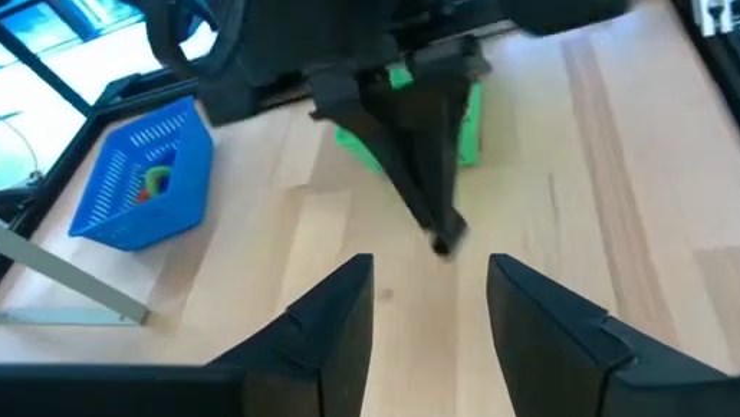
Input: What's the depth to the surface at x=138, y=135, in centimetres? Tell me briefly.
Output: The camera is 53 cm from the surface at x=138, y=135.
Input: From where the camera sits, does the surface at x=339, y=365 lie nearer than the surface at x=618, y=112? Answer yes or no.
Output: Yes
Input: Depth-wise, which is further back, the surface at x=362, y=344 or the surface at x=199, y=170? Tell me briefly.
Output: The surface at x=199, y=170, it's more distant.
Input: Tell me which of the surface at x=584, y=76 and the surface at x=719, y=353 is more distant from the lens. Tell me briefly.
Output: The surface at x=584, y=76 is further.
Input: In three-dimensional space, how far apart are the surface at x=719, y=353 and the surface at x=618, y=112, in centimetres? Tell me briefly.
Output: Just about 18 cm.
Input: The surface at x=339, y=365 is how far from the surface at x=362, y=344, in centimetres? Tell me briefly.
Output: That's roughly 2 cm.
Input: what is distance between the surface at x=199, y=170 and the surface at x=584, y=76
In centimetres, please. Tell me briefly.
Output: 37 cm or so.
